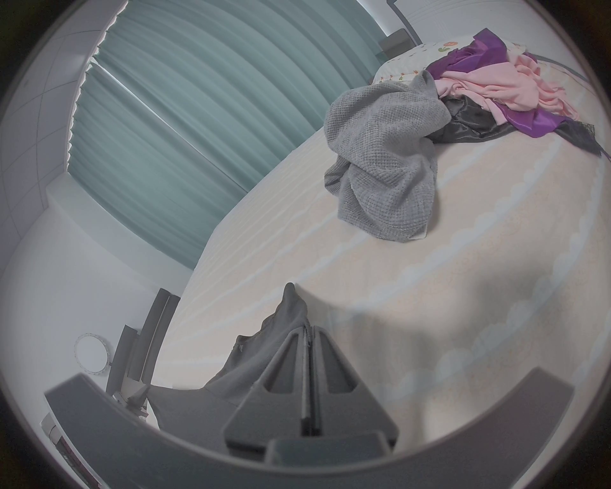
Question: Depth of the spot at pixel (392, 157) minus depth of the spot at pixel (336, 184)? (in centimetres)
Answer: -16.2cm

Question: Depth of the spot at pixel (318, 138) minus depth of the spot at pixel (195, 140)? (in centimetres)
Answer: -40.7cm

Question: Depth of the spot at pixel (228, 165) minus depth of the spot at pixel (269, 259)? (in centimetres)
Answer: 95.7cm

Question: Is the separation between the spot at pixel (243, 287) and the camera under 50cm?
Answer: yes

